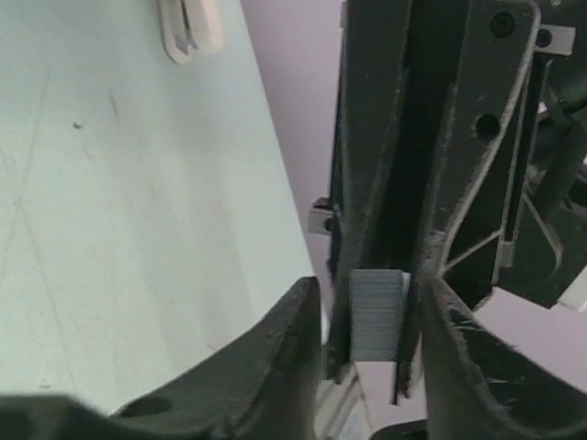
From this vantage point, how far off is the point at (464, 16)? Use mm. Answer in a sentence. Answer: The distance between the camera and the point at (464, 16) comes out to 185 mm.
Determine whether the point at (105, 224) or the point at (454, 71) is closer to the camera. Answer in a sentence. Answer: In the depth comparison of the point at (105, 224) and the point at (454, 71), the closer one is the point at (454, 71).
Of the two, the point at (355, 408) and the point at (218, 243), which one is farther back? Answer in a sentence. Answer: Checking the point at (355, 408) against the point at (218, 243), the farther from the camera turns out to be the point at (355, 408).
